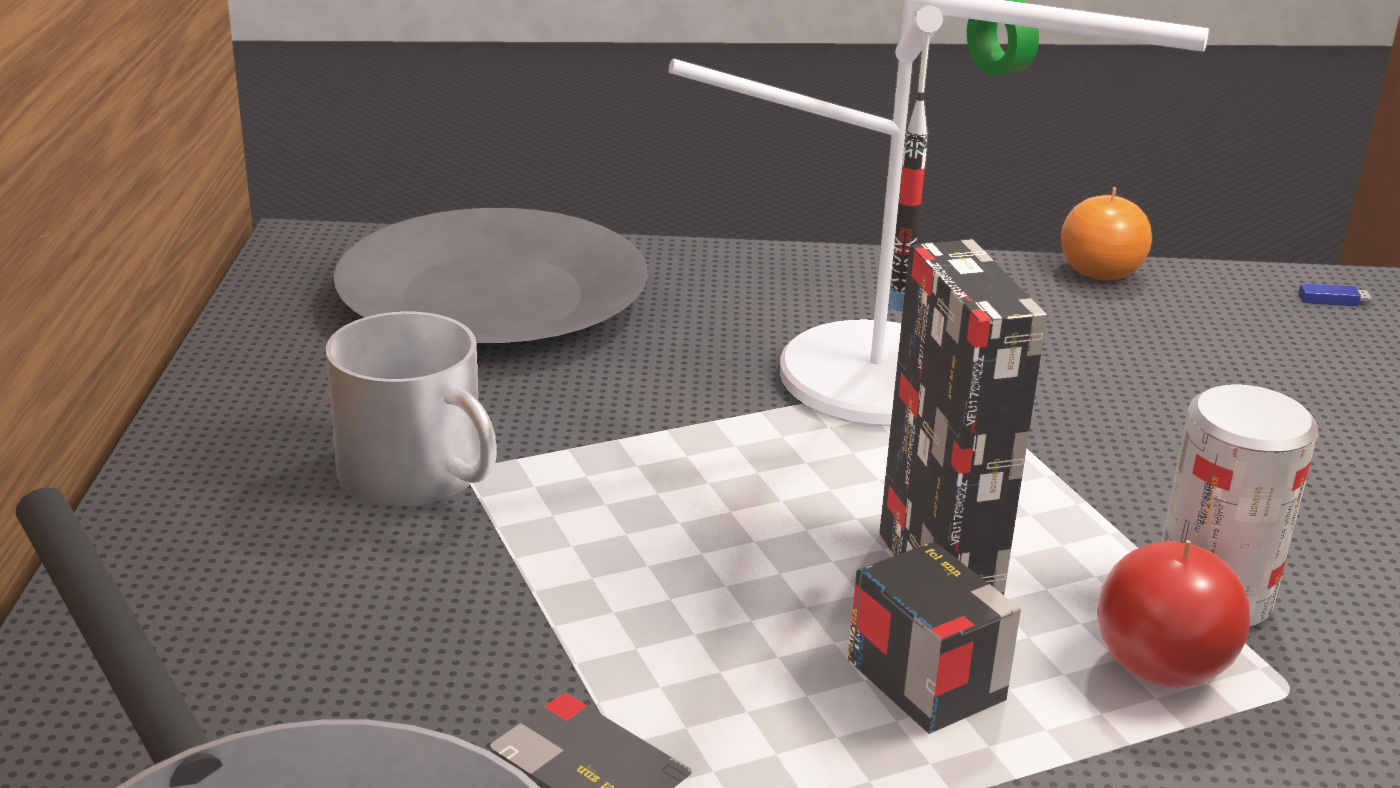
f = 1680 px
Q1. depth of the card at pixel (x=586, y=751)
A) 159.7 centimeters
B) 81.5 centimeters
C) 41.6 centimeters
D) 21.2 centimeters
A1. B)

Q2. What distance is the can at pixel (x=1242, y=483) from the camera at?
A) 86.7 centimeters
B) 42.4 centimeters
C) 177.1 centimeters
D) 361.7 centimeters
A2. A)

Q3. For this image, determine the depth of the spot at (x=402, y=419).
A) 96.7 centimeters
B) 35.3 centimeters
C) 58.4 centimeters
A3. A)

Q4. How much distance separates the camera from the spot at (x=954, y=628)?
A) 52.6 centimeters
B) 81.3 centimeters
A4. B)

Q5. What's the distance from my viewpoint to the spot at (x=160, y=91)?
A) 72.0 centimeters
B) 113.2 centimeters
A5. B)

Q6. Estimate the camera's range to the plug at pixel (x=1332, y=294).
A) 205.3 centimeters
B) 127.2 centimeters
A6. B)

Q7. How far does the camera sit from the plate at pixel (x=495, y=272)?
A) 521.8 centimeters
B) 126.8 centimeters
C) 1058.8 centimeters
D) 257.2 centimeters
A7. B)

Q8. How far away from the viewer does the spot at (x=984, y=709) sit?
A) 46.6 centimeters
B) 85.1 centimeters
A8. B)

